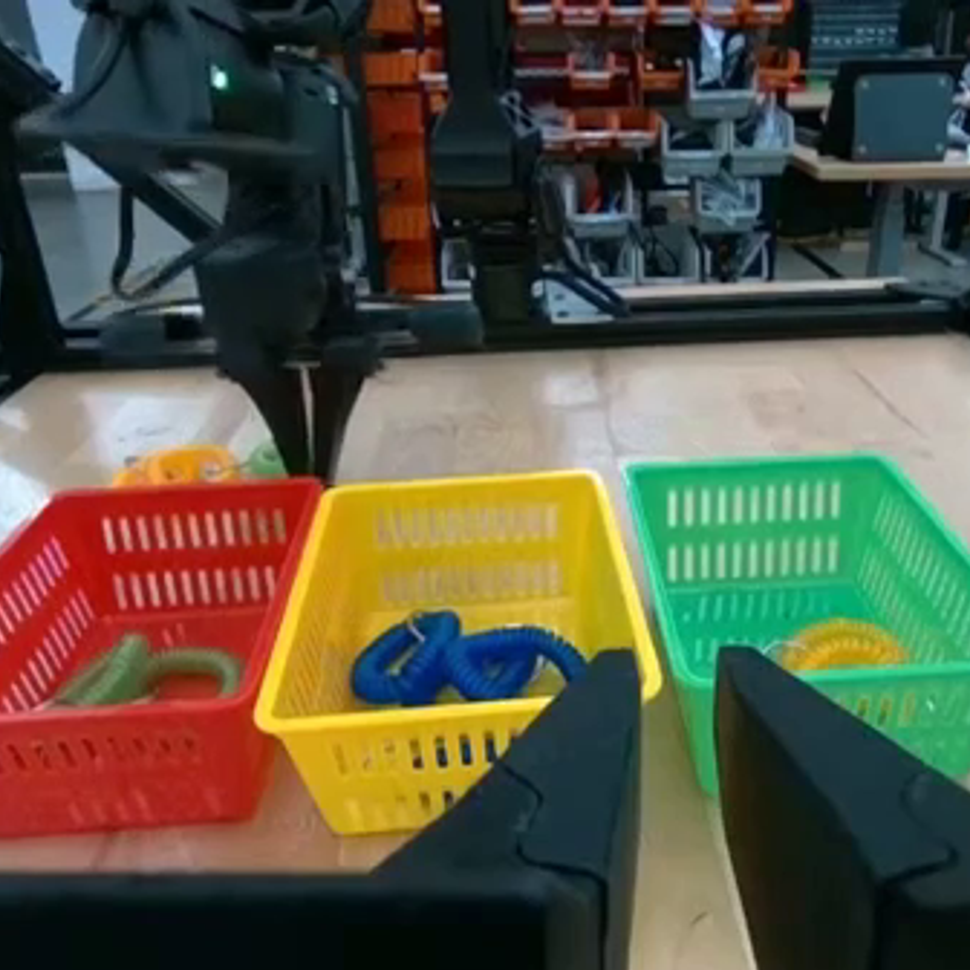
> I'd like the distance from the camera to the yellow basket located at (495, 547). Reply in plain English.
Somewhere near 15.1 inches.
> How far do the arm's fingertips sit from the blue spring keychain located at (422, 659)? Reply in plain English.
Distance is 8.8 inches.
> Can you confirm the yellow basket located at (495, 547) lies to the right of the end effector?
No.
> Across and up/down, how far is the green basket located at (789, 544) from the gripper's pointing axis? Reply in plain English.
Aligning the claw with the green basket located at (789, 544) in the gripper's frame takes 3.0 inches to the right and 3.5 inches down.
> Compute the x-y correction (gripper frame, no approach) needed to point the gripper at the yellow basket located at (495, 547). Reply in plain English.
The in-plane displacement from the gripper axis to the yellow basket located at (495, 547) amounts to 1.9 inches to the left and 3.4 inches down.
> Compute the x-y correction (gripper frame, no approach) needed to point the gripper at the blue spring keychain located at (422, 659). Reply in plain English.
It's 2.6 inches to the left and 3.9 inches down.
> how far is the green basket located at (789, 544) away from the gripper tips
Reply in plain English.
The gap is 11.7 inches.
